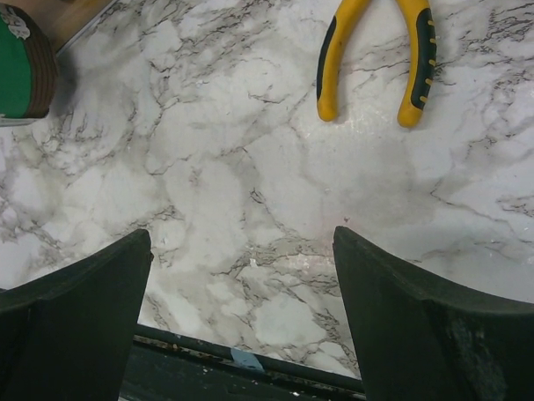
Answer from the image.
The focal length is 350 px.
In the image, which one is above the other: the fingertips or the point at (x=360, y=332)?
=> The fingertips.
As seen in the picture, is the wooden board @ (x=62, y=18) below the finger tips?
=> No.
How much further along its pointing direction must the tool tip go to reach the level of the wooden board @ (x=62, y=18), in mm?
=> 279 mm.
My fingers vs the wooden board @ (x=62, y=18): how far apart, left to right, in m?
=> 0.188 m to the left.
